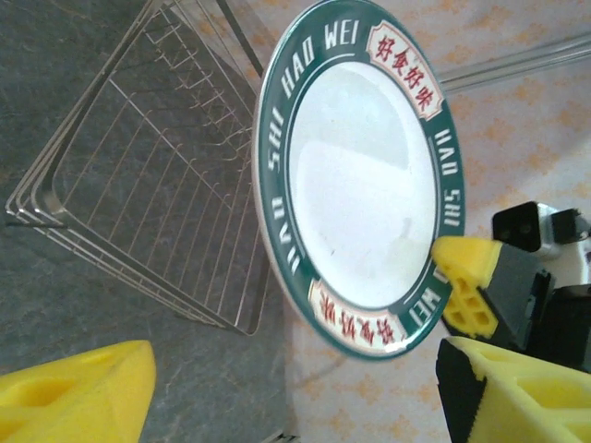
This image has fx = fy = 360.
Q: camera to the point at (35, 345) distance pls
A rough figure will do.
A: 34 cm
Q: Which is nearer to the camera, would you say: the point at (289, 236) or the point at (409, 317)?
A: the point at (289, 236)
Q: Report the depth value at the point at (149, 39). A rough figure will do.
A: 51 cm
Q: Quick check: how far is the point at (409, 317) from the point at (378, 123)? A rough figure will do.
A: 11 cm
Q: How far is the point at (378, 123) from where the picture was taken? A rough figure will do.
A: 21 cm
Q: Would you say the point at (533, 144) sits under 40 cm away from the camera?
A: no
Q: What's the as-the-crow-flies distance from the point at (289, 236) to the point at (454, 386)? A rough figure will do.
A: 8 cm
